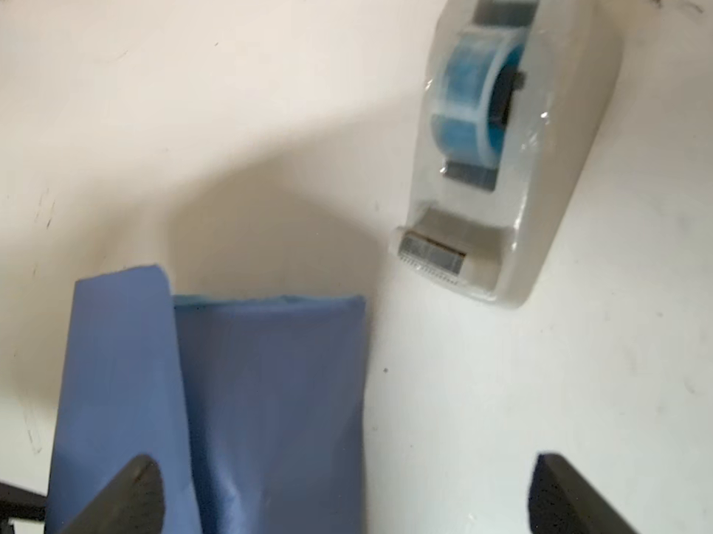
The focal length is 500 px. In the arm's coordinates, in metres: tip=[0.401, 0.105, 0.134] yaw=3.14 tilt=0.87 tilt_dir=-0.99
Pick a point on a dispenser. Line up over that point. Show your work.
Dispenser: pixel (502, 128)
Spot straight below the gripper: (514, 406)
Error right in the image ≈ 0.015 m, ignoring height (the point only appears left of the landing spot because of the viewpoint)
Error up in the image ≈ 0.090 m
Image right, in the arm's axes = (cos(yaw), sin(yaw)) = (cos(3.14), sin(3.14)) = (-1.000, 0.002)
Image up, in the arm's axes = (-sin(yaw), cos(yaw)) = (-0.002, -1.000)
Move = error right × image right + error up × image up = 0.015 × (-1.000, 0.002) + 0.090 × (-0.002, -1.000) = (-0.015, -0.090) m
New position = tip + move = (0.401, 0.105) + (-0.015, -0.090) = (0.386, 0.015) m
Length of the move = √((-0.015)² + (-0.090)²) = 0.091 m
Lined up to begin with (within 0.02 m)? 0.091 ≥ 0.02, so no
